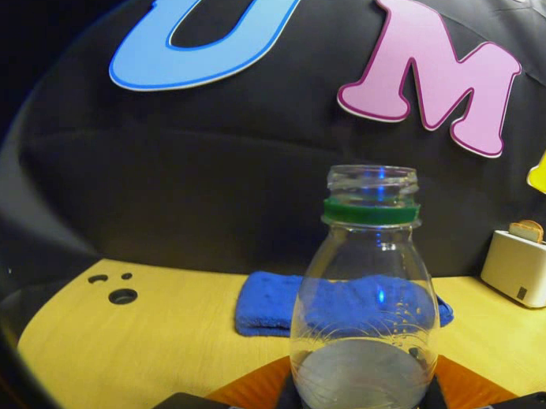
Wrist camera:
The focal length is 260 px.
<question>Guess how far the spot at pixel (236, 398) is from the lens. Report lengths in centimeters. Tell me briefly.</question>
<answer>Somewhere near 7.3 cm.</answer>
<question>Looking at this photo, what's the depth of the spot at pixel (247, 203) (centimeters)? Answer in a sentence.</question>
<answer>It's 38.3 cm away.</answer>
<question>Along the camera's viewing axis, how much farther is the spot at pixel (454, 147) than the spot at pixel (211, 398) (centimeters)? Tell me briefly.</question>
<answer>Around 27.8 cm, I think.</answer>
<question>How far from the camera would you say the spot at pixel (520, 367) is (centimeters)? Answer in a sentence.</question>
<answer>The spot at pixel (520, 367) sits about 13.5 cm away.</answer>
